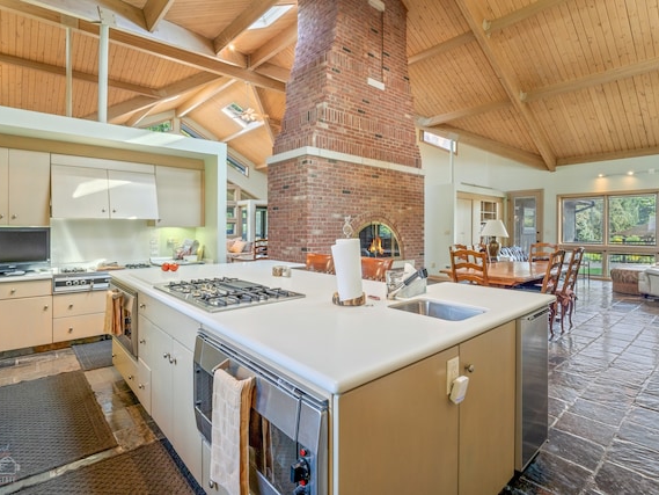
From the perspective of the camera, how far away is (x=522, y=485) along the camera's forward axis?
1.75m

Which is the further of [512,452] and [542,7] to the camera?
[542,7]

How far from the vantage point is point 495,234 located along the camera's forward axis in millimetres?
4819

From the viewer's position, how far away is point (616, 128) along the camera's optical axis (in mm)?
7311

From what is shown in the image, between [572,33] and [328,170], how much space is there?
4.45m

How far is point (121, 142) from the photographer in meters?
3.85

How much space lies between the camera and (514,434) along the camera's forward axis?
1.66m

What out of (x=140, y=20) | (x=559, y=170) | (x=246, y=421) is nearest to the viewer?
(x=246, y=421)

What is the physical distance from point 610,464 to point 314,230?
3646mm

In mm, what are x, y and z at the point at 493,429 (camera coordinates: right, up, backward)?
(689, -761, -1498)

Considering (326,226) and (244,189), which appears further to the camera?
(244,189)

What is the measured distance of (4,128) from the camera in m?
3.38

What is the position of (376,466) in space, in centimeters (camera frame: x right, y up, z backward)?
(13, -59, -97)

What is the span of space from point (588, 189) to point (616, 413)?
7.99 metres

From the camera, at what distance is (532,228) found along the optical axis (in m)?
9.70

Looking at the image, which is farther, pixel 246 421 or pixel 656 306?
pixel 656 306

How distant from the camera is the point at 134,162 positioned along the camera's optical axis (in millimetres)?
4375

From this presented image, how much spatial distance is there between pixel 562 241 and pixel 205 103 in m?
10.2

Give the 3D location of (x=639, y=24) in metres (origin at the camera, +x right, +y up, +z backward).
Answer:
(4.43, 3.17, -5.07)

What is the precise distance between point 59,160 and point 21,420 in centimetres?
267

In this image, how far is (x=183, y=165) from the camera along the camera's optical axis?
4.76m

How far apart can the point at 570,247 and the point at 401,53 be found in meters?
6.43

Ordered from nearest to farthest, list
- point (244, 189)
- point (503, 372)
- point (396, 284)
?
1. point (503, 372)
2. point (396, 284)
3. point (244, 189)
